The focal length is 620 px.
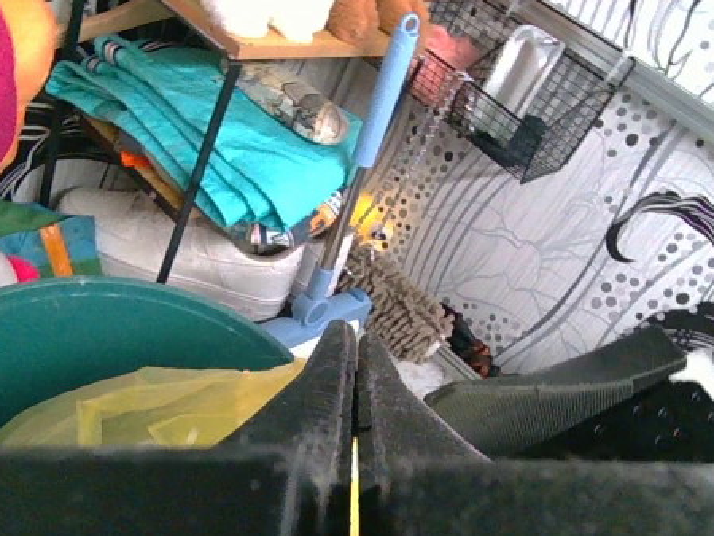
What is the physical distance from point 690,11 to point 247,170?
539mm

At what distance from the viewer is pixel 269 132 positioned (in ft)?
1.997

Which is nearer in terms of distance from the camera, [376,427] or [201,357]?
[376,427]

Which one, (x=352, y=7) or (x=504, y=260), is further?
(x=504, y=260)

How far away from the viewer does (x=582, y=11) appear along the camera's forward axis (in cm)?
77.0

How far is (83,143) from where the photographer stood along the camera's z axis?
2.401ft

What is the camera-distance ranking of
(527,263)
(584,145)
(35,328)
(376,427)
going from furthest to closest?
(527,263), (584,145), (35,328), (376,427)

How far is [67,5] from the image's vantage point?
604mm

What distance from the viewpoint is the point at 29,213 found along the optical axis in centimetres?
64.8

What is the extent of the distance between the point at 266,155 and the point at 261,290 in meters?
0.195

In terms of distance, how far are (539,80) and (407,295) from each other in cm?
34.5

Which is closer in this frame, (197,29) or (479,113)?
(197,29)

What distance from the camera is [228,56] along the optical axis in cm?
47.4

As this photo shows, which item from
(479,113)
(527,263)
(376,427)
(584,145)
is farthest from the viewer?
(527,263)

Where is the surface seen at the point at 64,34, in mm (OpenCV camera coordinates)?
(-289, -231, 608)

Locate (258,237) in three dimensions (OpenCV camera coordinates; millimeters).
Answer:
(-95, -29, 596)

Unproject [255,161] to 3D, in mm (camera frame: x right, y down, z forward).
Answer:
(-94, -98, 571)

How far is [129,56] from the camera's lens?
0.591 meters

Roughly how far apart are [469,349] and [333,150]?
0.439 metres

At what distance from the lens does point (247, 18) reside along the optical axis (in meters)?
0.479

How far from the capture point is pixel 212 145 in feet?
1.710

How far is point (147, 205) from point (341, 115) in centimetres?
25.2

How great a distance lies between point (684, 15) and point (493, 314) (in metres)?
0.476
